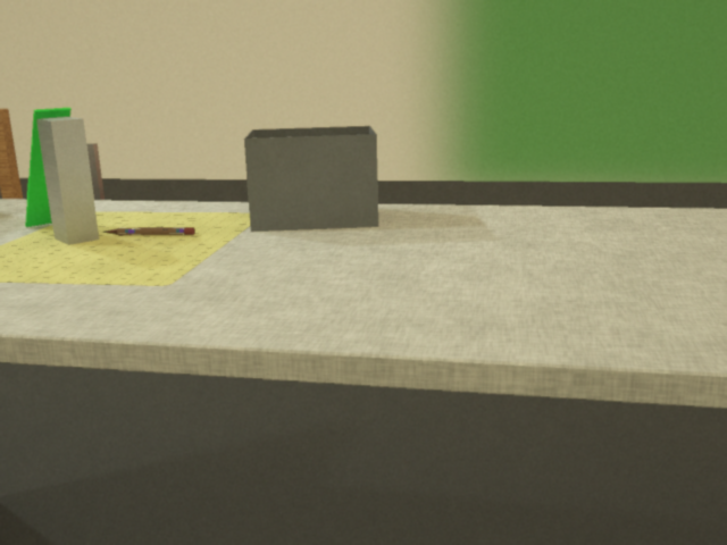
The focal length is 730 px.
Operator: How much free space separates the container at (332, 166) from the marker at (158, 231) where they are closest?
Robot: about 7.7 cm
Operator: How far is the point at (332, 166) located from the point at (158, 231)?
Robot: about 26.2 cm
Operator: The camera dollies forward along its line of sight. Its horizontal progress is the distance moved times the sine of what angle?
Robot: about 74 deg
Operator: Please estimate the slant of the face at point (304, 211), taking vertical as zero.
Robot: about 0 deg
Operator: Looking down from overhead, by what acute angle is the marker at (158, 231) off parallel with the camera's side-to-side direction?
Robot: about 5 deg
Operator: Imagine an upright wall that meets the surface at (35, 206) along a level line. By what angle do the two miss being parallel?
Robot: about 33 deg
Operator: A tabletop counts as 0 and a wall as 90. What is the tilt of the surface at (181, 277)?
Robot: about 2 deg
